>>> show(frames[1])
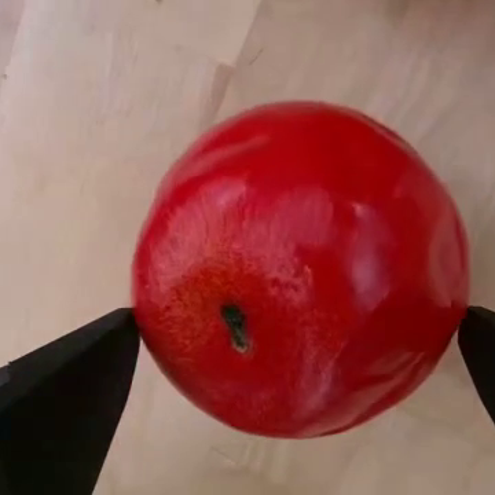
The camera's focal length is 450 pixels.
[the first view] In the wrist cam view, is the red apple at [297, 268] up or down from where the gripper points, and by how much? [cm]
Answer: 2.3 cm up
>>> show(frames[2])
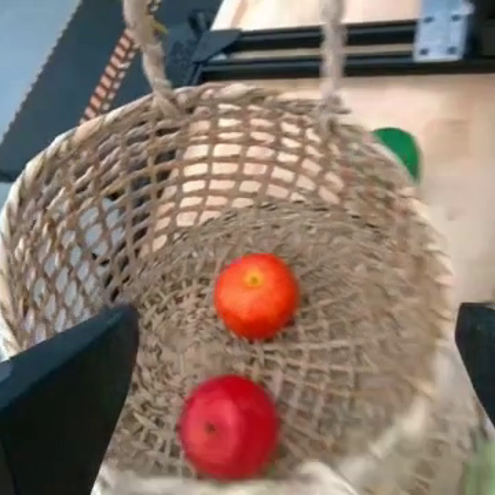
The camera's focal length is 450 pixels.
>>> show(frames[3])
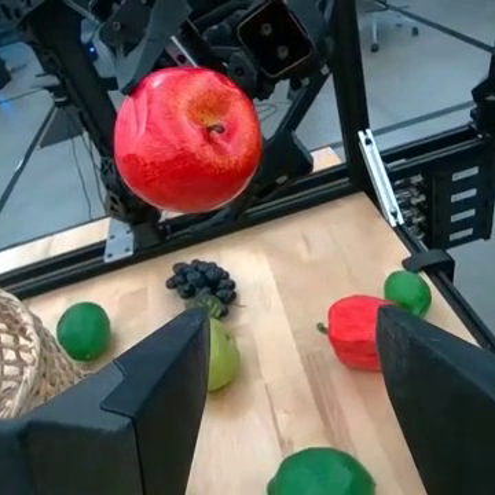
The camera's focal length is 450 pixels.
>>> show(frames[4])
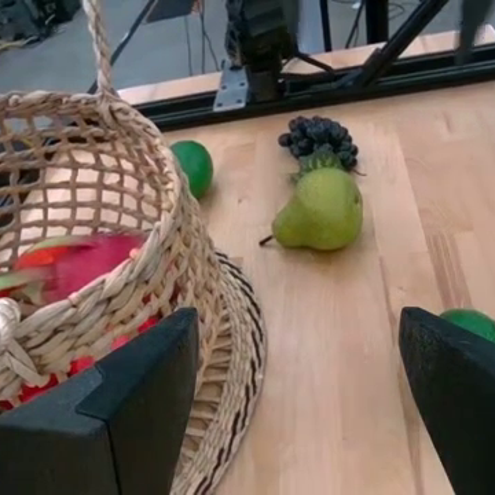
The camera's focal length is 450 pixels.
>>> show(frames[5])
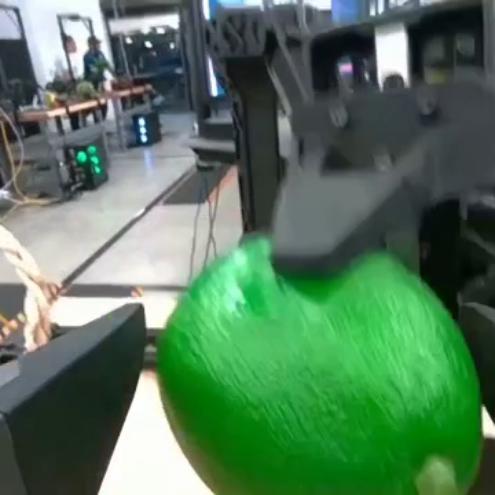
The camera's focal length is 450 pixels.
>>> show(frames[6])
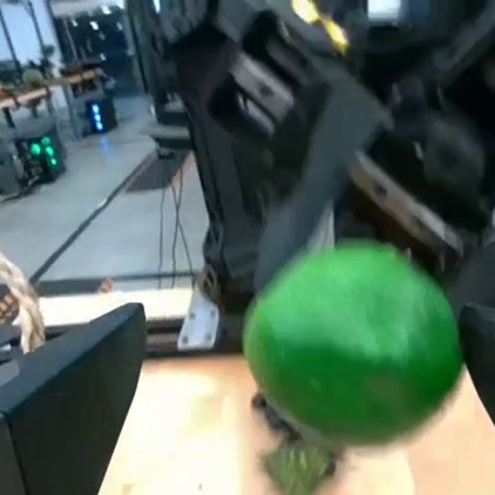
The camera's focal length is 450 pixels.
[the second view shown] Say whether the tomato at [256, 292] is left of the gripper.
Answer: yes
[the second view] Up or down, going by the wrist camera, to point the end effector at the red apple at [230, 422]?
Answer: down
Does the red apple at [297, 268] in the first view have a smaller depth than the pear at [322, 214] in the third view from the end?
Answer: yes
